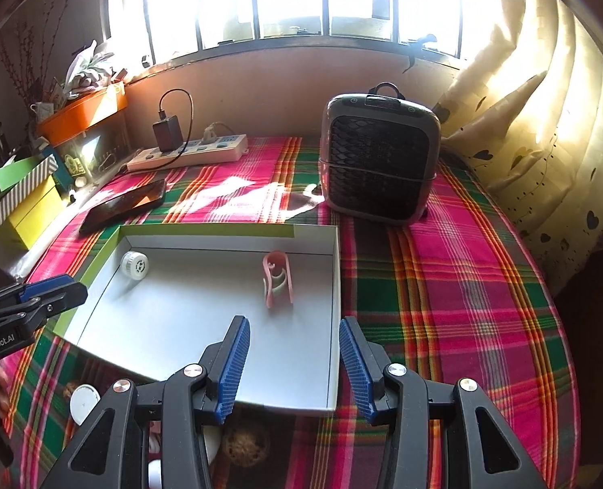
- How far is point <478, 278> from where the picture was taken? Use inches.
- 8.2 in
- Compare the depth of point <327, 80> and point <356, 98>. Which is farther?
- point <327, 80>
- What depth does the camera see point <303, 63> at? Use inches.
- 15.9 in
